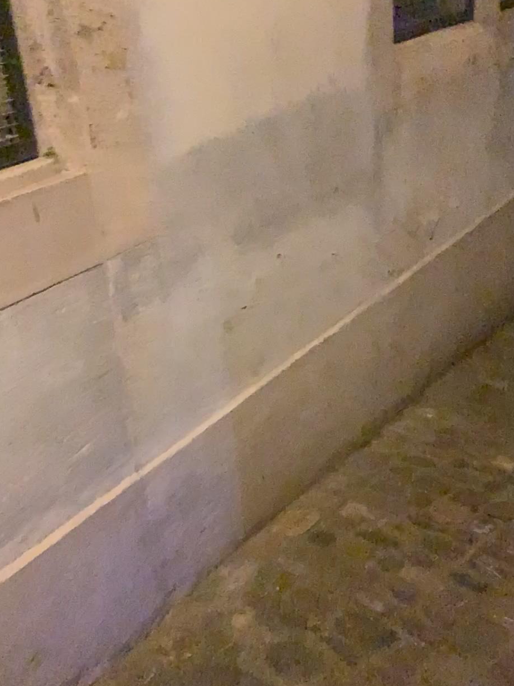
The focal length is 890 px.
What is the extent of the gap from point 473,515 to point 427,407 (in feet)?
2.06

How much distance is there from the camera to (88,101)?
150 cm

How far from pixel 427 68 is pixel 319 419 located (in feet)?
3.62

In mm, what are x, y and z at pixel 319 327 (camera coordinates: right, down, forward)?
(158, -39, 2272)

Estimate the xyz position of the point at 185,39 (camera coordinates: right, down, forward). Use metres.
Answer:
(-0.13, -0.56, 1.67)

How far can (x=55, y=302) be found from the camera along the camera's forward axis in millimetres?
1501

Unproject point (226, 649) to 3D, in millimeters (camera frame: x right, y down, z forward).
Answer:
(-61, 621, 1779)

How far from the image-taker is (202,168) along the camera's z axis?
1.78 m

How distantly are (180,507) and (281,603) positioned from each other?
1.00 ft

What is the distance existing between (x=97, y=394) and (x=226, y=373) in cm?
41

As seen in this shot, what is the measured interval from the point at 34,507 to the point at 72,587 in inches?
7.6

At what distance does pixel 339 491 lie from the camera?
233 cm

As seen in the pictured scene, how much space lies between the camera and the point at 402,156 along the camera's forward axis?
255cm

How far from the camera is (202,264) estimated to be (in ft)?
6.01

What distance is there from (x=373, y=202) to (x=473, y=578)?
40.6 inches

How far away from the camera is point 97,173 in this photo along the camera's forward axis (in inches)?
60.6

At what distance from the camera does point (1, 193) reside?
139 centimetres

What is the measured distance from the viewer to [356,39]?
7.30 feet
